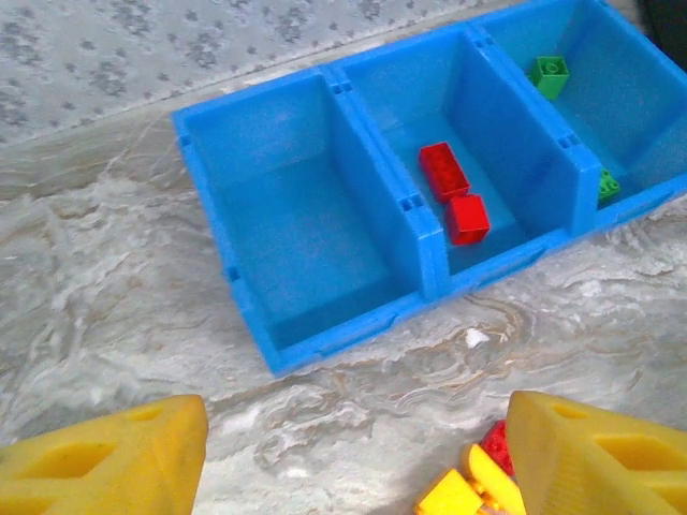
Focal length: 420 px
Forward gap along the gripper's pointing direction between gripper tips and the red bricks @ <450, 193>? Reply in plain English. About 35.5 centimetres along the axis.
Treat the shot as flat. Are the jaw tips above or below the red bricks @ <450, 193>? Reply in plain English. The jaw tips appear below the red bricks @ <450, 193> in the shot.
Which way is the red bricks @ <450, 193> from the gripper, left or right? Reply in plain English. The answer is right.
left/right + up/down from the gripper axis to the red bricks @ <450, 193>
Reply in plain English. Move 10.0 centimetres to the right and 5.6 centimetres down.
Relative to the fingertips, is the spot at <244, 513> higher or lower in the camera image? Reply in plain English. The spot at <244, 513> is lower in the camera image.
